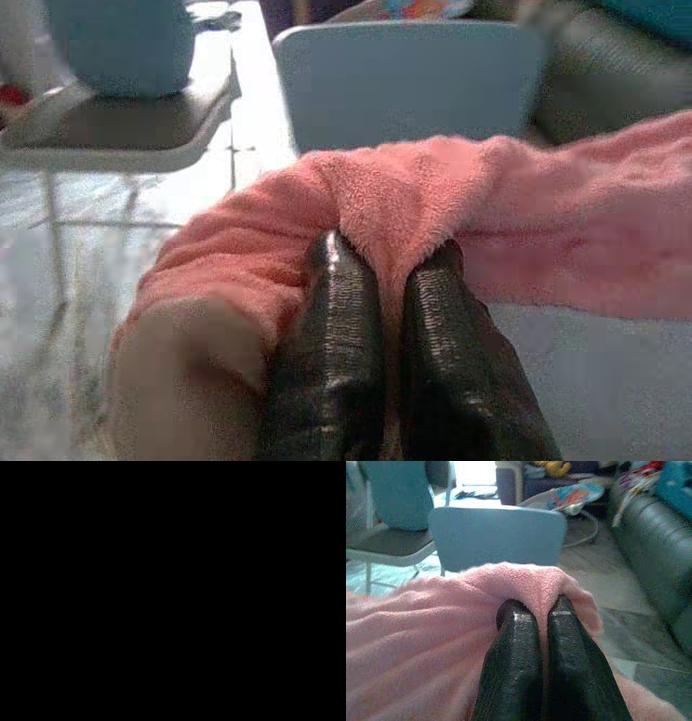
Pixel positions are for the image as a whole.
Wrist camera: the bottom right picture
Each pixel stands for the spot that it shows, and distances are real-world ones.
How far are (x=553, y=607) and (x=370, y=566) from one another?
3.836ft

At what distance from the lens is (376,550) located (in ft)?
2.768

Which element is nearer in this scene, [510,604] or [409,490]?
[510,604]

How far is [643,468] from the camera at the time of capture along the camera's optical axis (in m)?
1.302

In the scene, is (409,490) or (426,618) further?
(409,490)

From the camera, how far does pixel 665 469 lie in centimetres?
105.4

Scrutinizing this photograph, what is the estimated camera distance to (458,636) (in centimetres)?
10.2

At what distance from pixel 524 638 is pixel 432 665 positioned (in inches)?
1.96

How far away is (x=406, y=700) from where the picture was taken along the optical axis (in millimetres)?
82

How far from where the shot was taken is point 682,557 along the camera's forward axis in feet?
2.701

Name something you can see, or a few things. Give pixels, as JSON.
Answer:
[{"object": "colourful baby bouncer", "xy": [573, 496]}]

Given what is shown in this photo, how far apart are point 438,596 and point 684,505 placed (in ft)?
3.753

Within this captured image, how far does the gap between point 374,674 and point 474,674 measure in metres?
0.042

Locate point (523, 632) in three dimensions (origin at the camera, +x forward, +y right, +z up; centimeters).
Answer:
(6.5, 0.1, -1.3)

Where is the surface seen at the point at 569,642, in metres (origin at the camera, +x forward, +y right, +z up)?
(0.063, 0.014, -0.015)

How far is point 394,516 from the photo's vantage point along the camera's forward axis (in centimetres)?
92.5

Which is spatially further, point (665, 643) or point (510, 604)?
point (665, 643)

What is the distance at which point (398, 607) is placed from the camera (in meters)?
0.116
